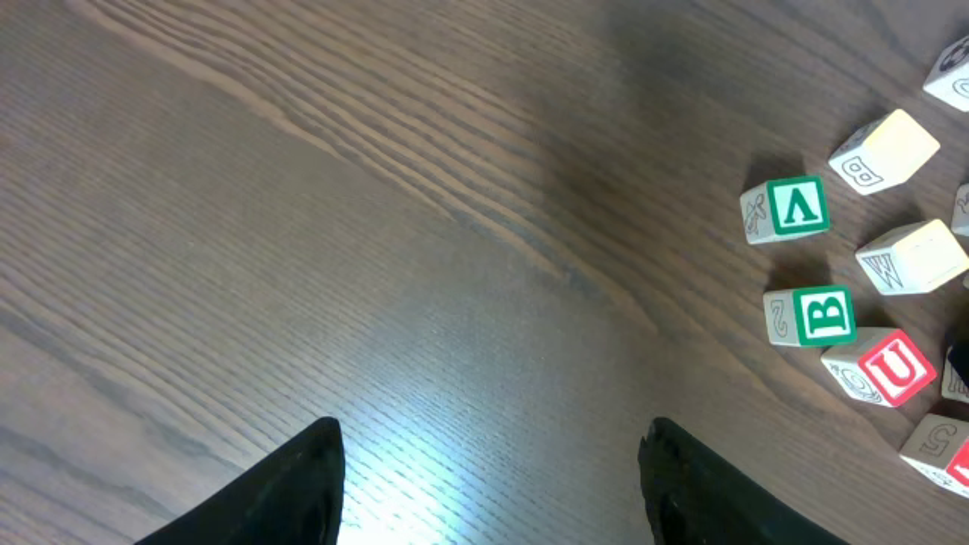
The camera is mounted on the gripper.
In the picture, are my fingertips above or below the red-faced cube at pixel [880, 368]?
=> below
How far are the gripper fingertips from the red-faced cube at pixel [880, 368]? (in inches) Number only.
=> 10.1
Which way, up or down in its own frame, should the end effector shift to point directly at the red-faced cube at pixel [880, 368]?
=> down
